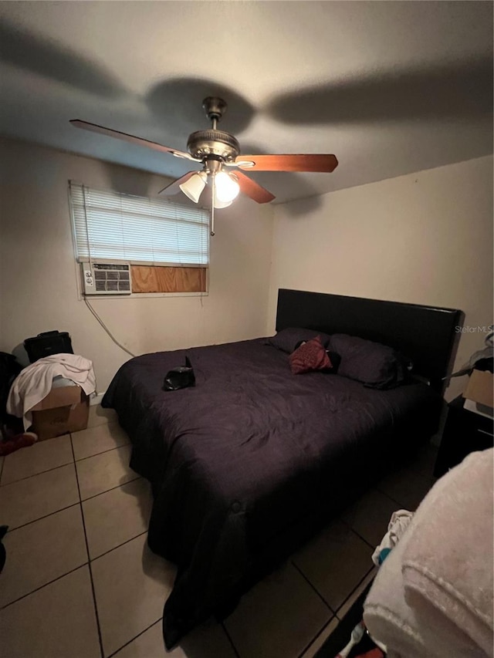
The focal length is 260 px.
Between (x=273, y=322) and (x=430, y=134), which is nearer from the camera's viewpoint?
(x=430, y=134)

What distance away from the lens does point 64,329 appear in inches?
97.3

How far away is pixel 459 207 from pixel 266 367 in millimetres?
1964

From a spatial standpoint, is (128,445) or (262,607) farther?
(128,445)

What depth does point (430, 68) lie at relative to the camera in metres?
1.14

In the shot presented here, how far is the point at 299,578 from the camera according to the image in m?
1.29

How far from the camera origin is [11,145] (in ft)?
6.68

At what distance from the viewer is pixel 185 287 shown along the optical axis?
9.94ft

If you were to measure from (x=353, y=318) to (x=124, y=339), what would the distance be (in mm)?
2406

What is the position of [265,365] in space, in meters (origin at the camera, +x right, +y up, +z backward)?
(0.17, -0.34, -2.43)

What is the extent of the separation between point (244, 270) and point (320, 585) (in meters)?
2.98

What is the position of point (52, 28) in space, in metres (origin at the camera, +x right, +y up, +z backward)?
(-0.77, 1.19, -1.04)

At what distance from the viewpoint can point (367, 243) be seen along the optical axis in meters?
2.58

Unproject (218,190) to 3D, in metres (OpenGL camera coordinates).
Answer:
(-0.18, 0.86, -1.63)

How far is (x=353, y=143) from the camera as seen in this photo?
5.90ft

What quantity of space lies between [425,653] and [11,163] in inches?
127

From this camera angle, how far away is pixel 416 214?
224 centimetres

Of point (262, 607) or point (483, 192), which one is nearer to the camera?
point (262, 607)

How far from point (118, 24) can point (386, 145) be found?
1652 mm

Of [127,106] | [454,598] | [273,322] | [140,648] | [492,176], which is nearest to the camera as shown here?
[454,598]

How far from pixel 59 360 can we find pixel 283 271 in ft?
8.66

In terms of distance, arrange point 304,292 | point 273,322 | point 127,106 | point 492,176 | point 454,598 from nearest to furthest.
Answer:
point 454,598 < point 127,106 < point 492,176 < point 304,292 < point 273,322

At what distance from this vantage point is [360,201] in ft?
8.49
